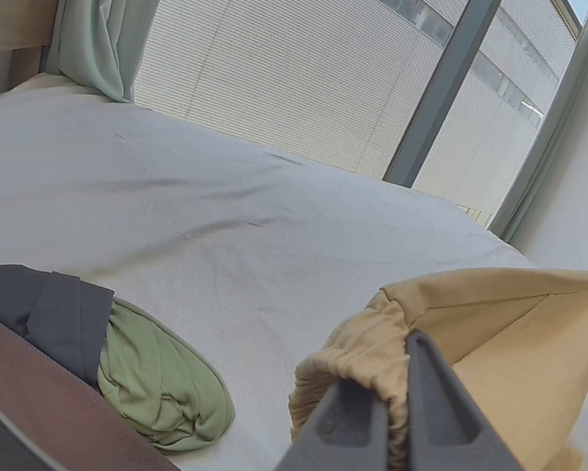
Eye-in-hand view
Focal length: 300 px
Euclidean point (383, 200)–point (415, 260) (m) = 0.434
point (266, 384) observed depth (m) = 0.319
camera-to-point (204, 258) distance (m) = 0.458
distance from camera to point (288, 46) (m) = 1.063
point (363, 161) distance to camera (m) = 1.491
